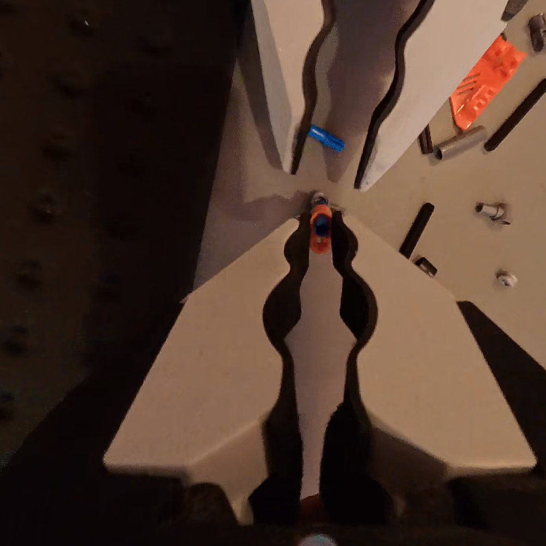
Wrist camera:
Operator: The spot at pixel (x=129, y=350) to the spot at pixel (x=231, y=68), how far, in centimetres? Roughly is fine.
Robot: Around 13 cm
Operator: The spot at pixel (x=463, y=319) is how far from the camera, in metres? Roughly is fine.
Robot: Around 0.09 m
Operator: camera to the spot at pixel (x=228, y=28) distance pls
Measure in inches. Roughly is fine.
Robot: Around 6 in
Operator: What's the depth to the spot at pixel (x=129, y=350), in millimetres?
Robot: Around 86 mm
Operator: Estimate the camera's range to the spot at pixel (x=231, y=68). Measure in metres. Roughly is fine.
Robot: Around 0.17 m
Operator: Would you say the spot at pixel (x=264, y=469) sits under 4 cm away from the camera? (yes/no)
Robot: No
